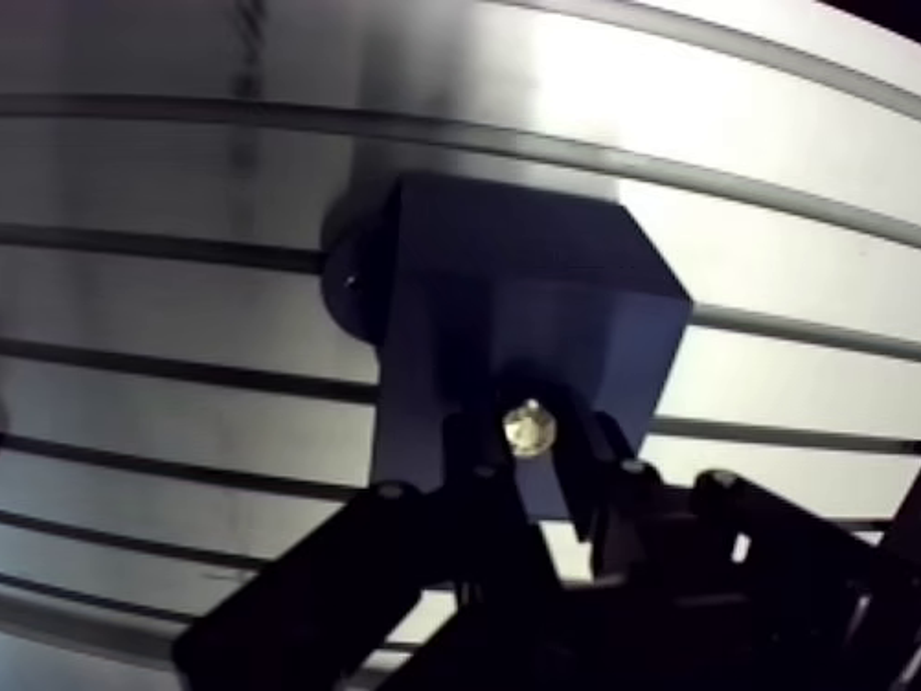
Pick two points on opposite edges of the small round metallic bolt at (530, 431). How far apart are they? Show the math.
Real size ~ 1.3 cm
Edge pixels: (518, 406), (541, 452)
Size in the image = sqrt((541 - 518)**2 + (452 - 406)**2) = 51 px
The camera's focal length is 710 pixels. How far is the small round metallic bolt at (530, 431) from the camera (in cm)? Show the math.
Depth = focal length * real size / size in the image = 710 * 1.3 / 51 = 18.1 cm
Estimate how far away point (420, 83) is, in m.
0.210
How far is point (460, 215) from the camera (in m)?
0.196
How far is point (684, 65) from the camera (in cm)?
20.4
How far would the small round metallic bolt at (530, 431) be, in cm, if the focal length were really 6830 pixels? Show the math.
Depth = focal length * real size / size in the image = 6830 * 1.3 / 51 = 174.1 cm
